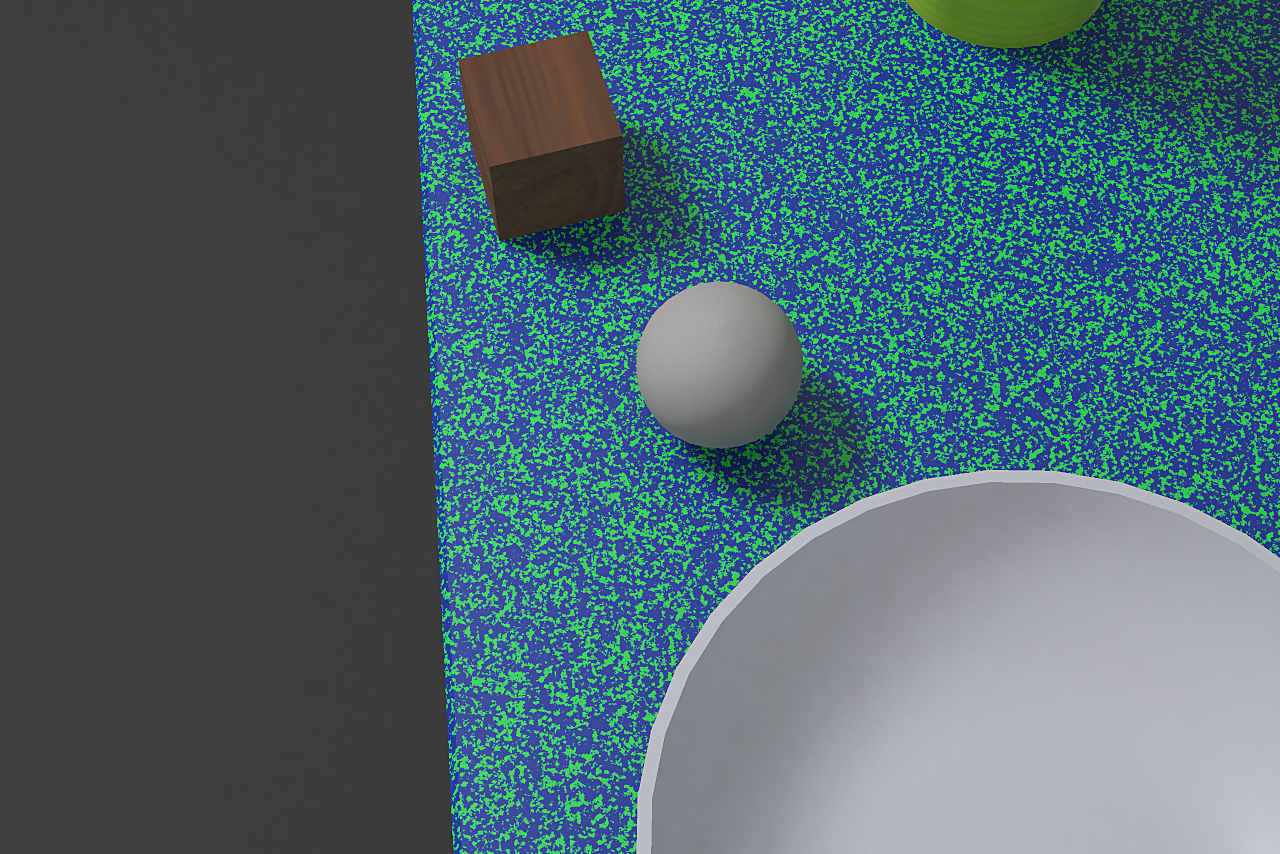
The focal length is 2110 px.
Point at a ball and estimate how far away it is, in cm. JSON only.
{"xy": [719, 365], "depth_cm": 48.4}
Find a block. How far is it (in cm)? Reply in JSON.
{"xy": [544, 135], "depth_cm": 51.9}
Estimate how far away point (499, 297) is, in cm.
53.7
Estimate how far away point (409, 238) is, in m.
1.337
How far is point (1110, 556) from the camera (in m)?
0.476
